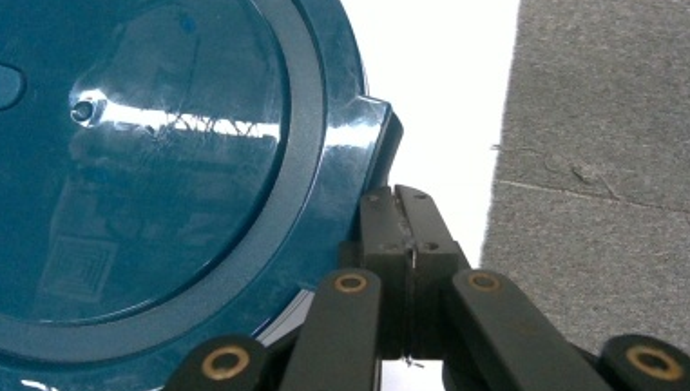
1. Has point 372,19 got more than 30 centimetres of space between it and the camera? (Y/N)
N
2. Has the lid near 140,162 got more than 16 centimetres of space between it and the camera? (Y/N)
N
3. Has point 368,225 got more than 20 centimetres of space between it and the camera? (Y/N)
N
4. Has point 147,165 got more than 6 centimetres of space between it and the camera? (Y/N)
Y
